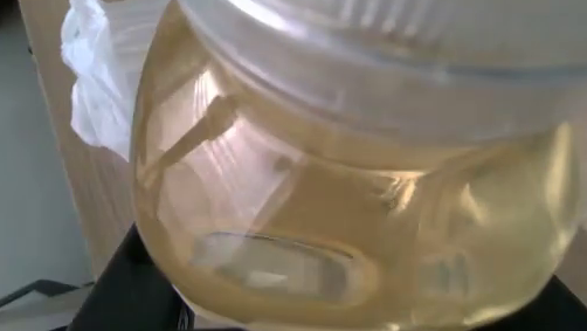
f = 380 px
What's the camera depth reading for the surface at 30,187 (meters)? Leave out the unit. 1.158
farther from camera: the surface at 0,8 than the surface at 121,67? Yep
Can you tell how far the surface at 30,249 is from the camera (meters)? Leave out the unit. 1.047
Please verify whether the lens is less than 0.2m from the surface at 73,145. Nope
